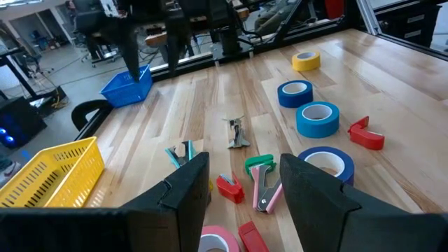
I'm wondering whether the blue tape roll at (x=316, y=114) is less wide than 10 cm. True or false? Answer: true
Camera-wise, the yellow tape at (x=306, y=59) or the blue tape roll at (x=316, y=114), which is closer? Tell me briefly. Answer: The blue tape roll.
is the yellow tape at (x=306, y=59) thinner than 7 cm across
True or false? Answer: true
